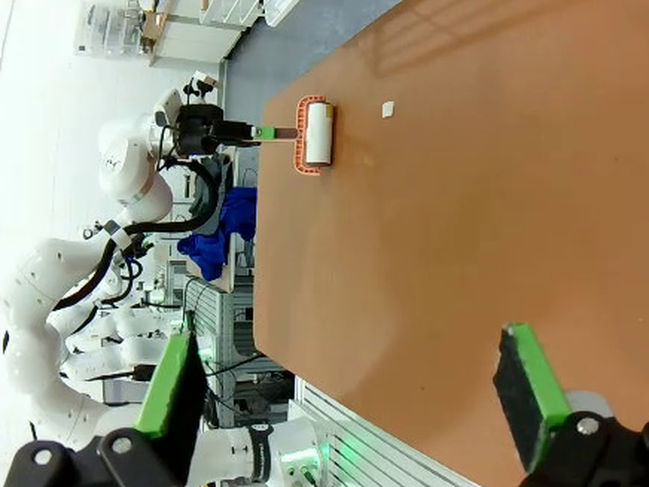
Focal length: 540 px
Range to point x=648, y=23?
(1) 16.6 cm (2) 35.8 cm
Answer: (2) 35.8 cm
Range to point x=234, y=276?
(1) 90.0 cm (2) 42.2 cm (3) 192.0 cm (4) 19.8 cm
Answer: (3) 192.0 cm
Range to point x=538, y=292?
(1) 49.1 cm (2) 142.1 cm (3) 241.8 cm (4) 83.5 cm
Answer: (1) 49.1 cm
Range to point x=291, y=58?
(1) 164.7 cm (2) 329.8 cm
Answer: (2) 329.8 cm
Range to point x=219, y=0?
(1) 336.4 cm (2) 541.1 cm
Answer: (1) 336.4 cm
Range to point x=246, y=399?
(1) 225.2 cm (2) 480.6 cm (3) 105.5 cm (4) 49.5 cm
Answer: (1) 225.2 cm
